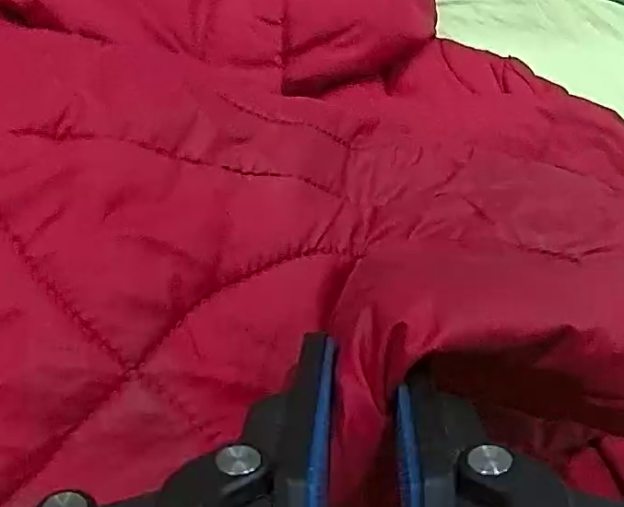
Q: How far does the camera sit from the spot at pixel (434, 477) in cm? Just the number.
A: 8.1
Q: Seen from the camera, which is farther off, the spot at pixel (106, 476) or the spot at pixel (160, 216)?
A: spot at pixel (160, 216)
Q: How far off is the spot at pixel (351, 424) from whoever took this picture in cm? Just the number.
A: 11.5
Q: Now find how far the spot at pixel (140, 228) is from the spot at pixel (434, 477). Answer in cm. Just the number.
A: 10.0
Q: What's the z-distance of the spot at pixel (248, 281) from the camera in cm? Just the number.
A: 15.1
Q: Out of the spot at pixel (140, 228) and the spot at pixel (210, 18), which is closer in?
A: spot at pixel (140, 228)
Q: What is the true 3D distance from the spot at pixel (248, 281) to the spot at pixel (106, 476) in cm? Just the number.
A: 6.3
